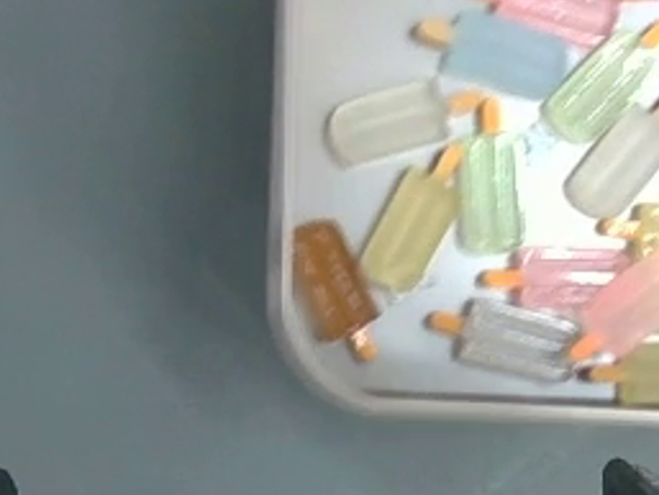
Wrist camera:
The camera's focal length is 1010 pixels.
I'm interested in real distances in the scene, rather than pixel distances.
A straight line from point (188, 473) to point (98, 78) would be 0.095 m long.
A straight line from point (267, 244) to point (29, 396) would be 0.066 m long.
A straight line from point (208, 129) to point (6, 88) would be 0.048 m long.
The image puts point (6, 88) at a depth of 0.236 m.
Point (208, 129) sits 0.238 m from the camera.
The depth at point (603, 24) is 0.241 m.
